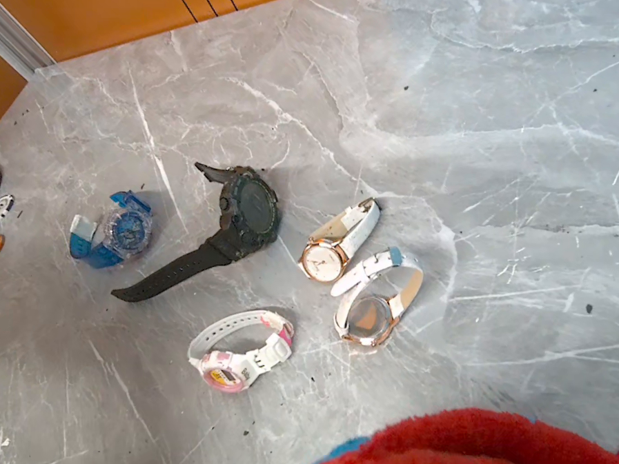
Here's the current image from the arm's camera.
Let me know the depth of pixel (324, 307).
311 millimeters.
depth of pixel (40, 382)
399 millimeters.
Compare pixel (56, 54) with pixel (241, 393): which one is closer to the camera?
Pixel (241, 393).
